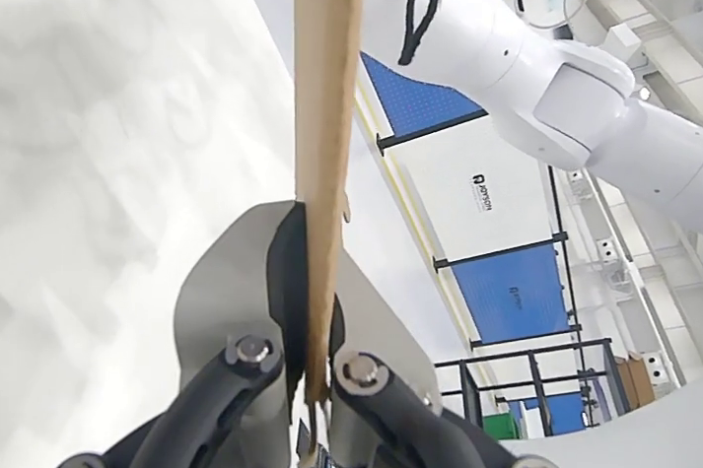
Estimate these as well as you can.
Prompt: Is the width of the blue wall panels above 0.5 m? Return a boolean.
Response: true

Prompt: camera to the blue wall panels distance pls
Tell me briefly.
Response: The blue wall panels sits 3.95 m from the camera.

